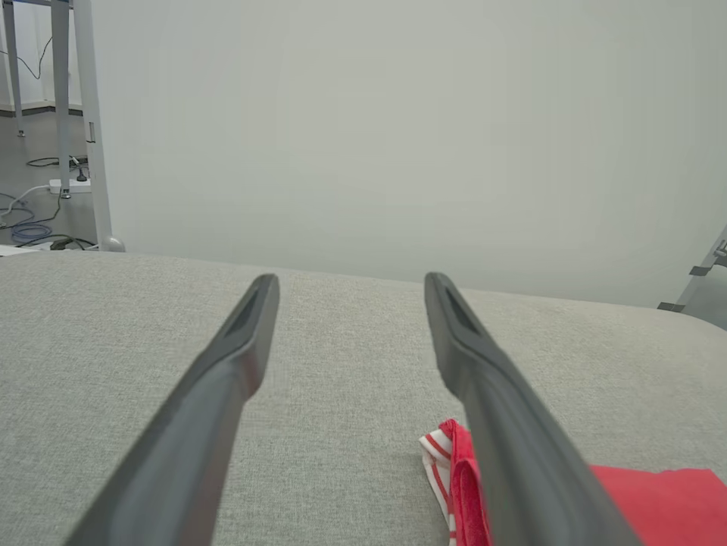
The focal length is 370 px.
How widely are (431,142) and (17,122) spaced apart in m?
2.568

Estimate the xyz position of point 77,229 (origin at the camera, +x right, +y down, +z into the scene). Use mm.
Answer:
(-952, -145, 1146)

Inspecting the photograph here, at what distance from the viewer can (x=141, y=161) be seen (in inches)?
23.98

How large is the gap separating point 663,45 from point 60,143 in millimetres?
1725

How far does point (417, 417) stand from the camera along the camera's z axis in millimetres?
291

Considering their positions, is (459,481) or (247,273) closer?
(459,481)

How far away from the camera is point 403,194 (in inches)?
26.24

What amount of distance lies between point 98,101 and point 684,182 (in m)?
1.028

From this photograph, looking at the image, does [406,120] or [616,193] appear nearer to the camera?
[406,120]

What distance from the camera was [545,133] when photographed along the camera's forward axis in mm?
626

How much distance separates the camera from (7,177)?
4.552 feet

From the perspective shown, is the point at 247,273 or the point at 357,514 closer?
the point at 357,514

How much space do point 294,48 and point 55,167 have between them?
1.653 meters

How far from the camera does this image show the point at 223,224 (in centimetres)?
67.5

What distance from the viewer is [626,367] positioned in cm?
41.5

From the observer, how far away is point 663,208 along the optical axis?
70.7cm

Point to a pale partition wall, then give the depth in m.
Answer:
[384, 129], 0.607 m

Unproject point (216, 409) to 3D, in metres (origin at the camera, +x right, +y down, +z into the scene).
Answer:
(-0.027, 0.025, 0.066)

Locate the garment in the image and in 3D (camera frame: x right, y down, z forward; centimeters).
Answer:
(670, 500), at (20.2, 15.0, 24.9)
